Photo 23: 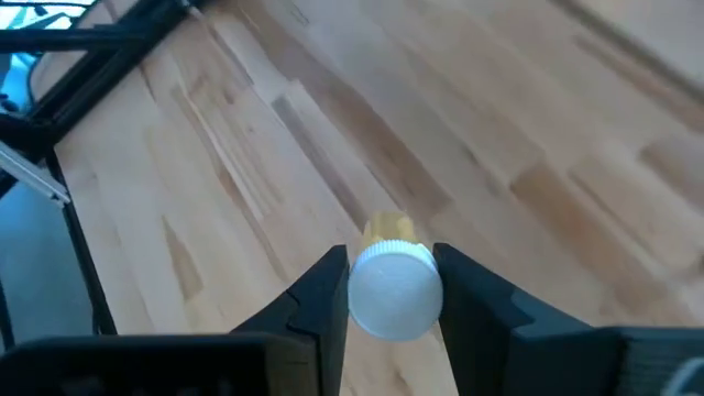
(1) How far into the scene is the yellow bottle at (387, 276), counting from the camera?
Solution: 9.0 cm or so.
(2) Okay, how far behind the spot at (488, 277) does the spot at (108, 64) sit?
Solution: Estimated 43.3 cm.
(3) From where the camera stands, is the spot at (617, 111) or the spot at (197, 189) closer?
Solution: The spot at (617, 111) is the nearer one.
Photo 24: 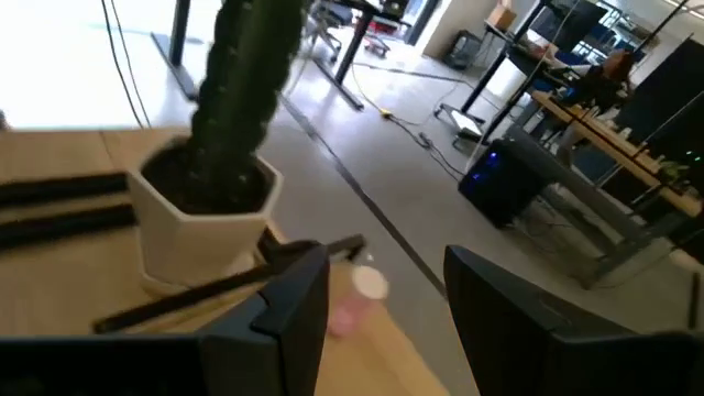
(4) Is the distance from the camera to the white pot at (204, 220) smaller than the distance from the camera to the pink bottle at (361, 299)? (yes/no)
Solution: no
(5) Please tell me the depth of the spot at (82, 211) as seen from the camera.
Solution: The spot at (82, 211) sits about 39.2 cm away.
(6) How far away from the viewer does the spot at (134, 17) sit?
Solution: 247.7 cm.
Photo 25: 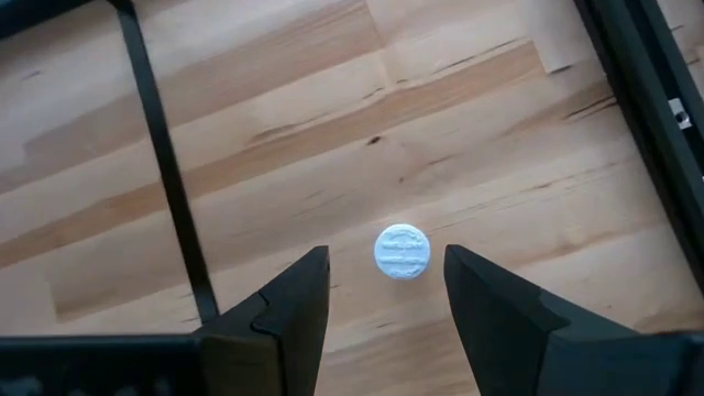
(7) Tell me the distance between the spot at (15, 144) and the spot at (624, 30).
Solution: Estimated: 35.5 cm.
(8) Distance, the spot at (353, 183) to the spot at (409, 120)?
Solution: Best guess: 4.6 cm.
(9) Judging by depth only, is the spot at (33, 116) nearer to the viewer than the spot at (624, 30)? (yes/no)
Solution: no
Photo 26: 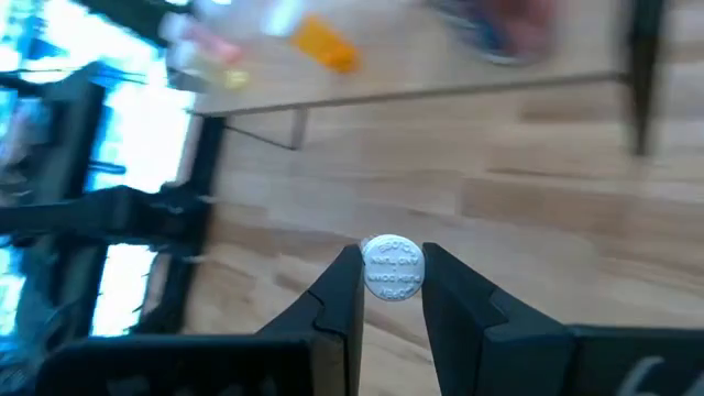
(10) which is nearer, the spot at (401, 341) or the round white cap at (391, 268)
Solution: The closer one is the round white cap at (391, 268).
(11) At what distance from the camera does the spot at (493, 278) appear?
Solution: Its depth is about 31.7 cm.
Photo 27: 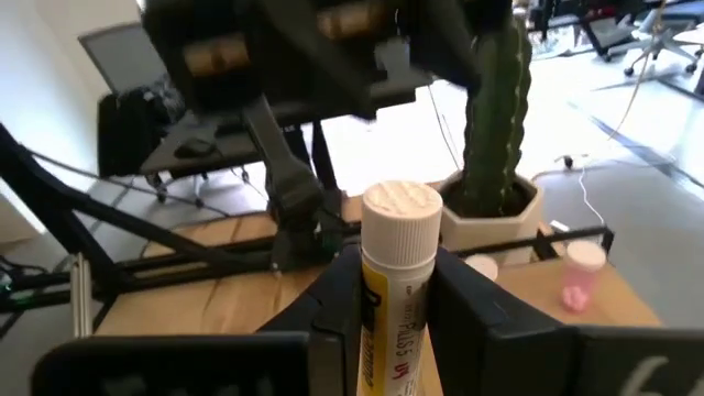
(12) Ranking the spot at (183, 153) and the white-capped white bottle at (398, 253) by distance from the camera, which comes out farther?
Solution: The spot at (183, 153) is further away.
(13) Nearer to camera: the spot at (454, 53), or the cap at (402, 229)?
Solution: The cap at (402, 229).
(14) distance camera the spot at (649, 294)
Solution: 138.0 cm, roughly.
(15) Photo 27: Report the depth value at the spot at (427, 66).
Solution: About 16.7 cm.
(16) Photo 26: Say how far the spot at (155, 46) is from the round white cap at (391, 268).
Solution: roughly 54.6 cm
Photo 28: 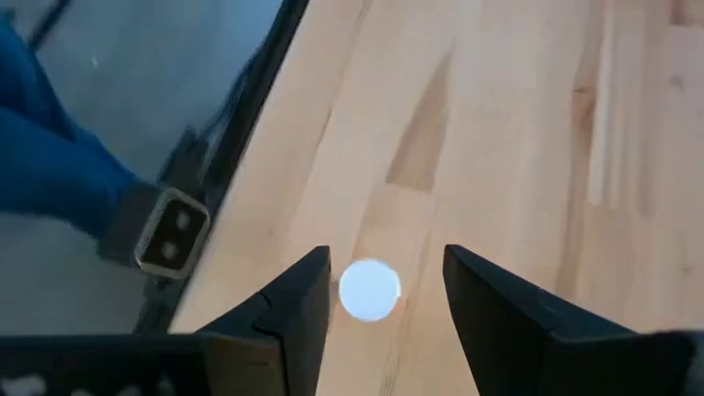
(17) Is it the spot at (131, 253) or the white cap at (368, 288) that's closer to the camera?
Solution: The spot at (131, 253) is in front.
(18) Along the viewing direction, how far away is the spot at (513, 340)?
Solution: I'd say 6.9 cm.
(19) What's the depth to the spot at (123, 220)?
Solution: About 18.2 cm.
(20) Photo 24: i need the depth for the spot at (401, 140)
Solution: About 297.5 cm from the camera.
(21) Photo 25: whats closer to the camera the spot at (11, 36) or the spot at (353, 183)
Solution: Closer: the spot at (353, 183)
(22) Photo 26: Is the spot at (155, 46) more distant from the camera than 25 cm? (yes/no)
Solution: yes
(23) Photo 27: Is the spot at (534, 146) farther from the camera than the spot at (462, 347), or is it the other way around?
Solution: I'd go with the spot at (534, 146).
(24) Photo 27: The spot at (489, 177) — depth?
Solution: That's 43.1 cm.
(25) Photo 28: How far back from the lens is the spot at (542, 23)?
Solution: The spot at (542, 23) sits about 26.7 cm away.
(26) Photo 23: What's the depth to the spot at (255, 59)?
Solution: 44.7 cm from the camera.
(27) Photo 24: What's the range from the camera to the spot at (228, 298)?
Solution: The depth is 26.0 cm.
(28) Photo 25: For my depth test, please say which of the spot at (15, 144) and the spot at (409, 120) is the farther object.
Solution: Probably the spot at (15, 144).
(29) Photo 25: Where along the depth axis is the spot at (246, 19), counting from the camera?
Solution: It's about 21.3 cm away.
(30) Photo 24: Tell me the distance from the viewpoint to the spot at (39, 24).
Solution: 200.1 cm from the camera.
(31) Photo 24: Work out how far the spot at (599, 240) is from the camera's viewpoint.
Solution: Its depth is about 306.1 cm.
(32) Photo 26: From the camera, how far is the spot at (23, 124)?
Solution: Depth: 92.4 cm.
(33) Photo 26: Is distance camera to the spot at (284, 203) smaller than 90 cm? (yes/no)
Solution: yes
